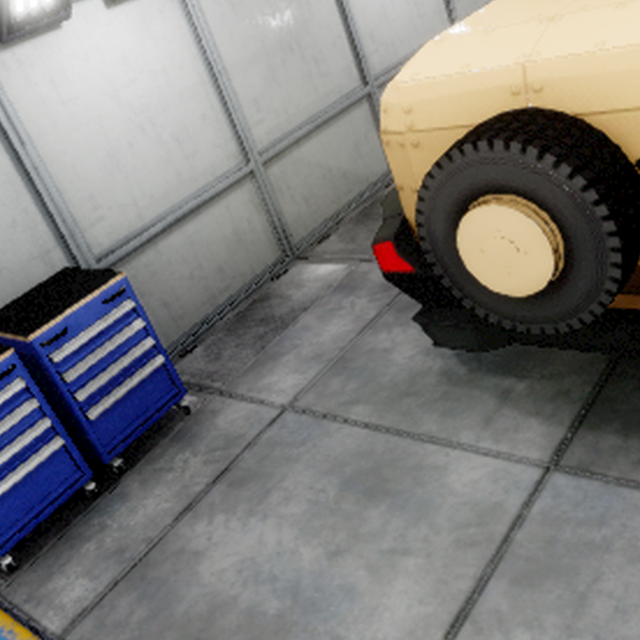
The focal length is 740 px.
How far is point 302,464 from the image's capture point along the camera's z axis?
4685 mm

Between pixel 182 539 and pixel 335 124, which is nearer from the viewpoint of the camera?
pixel 182 539

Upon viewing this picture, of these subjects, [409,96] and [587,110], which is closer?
[587,110]

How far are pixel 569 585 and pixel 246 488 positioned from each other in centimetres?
209

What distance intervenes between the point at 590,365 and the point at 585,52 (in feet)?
6.85

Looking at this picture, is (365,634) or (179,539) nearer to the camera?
(365,634)

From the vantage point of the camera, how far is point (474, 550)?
365 centimetres

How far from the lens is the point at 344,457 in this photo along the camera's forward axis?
460cm

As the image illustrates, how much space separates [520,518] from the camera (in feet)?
12.2

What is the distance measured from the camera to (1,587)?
15.4ft

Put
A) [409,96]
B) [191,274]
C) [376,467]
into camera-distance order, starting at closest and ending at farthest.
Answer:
[409,96]
[376,467]
[191,274]

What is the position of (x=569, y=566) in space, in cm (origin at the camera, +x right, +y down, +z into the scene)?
(115, 112, 337)

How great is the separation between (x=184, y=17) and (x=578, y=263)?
4653 millimetres

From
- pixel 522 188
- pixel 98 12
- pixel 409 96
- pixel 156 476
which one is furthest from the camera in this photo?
pixel 98 12

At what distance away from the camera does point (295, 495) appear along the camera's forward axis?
4.47 metres

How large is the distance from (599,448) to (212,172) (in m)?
4.29

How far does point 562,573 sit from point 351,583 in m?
1.03

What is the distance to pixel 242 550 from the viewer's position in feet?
13.9

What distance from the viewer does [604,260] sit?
3.06 m

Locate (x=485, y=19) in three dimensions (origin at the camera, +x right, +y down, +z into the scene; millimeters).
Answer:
(903, -1623, 3923)

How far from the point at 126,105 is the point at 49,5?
3.20 ft

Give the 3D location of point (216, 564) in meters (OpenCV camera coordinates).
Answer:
(-0.56, 1.36, 4.21)

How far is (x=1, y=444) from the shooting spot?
4.67 metres
